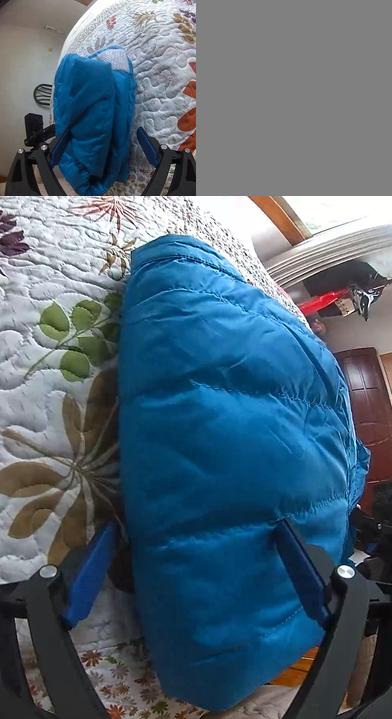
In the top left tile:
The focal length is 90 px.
I'm checking: pixel 75,94 further than 71 mm from the camera? Answer yes or no. Yes.
How far back from the lens is the jacket at 93,114? ~96 mm.
How far is pixel 31,110 beyond pixel 92,118 as seen from the camera? ~1049 mm.
What's the camera's distance to pixel 81,80? ~95 mm.
